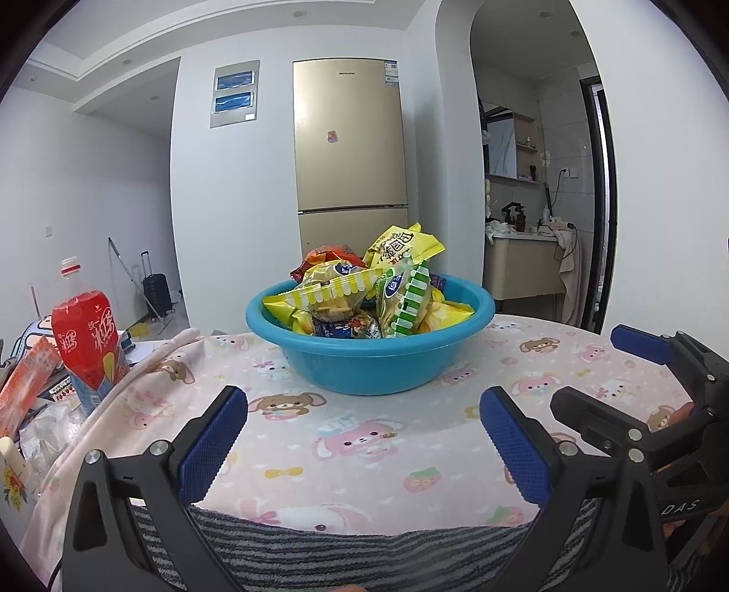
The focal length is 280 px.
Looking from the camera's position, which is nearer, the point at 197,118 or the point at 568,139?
the point at 197,118

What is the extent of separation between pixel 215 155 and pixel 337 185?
3.277ft

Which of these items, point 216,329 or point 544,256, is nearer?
point 544,256

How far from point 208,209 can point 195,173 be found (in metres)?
0.28

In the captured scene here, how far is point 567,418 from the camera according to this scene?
0.10 meters

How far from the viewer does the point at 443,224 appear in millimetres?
1494

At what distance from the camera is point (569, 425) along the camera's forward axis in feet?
0.32

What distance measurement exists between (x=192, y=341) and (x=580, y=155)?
254.9 centimetres

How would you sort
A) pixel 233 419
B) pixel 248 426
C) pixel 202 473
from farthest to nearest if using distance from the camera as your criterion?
pixel 248 426
pixel 233 419
pixel 202 473

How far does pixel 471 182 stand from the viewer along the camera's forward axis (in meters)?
1.38

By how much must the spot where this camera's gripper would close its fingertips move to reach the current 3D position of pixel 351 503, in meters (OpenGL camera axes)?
(-0.011, -0.123, -0.055)

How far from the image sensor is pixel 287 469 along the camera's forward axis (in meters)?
0.22

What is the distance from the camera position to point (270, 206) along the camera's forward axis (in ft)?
5.46

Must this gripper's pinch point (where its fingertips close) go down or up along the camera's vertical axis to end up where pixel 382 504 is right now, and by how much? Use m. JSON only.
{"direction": "down", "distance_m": 0.123}

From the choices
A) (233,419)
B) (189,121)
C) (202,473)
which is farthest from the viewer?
(189,121)

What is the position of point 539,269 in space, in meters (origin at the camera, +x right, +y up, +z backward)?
(1.178, 0.254, -1.615)

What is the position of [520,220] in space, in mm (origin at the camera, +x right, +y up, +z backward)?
(1204, 671, -1849)

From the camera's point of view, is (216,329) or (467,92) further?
(216,329)

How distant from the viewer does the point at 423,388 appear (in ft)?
1.11

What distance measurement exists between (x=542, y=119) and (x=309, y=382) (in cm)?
274.8

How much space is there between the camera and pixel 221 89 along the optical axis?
4.214 feet

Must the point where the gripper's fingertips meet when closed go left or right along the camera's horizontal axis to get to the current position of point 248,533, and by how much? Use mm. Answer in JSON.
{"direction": "left", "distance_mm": 79}

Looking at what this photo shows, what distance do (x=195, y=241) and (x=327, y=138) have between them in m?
1.15

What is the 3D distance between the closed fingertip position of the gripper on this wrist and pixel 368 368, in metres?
0.15

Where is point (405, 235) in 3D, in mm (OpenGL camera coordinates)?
(63, 110, -415)

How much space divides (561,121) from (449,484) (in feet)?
8.68

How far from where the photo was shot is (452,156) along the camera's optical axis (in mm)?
1317
